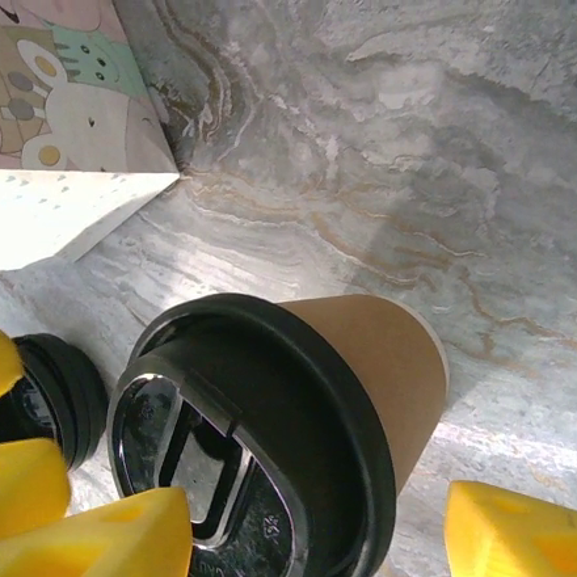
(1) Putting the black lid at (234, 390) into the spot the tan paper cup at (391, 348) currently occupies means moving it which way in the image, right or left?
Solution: right
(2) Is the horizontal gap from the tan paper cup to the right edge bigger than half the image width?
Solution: no
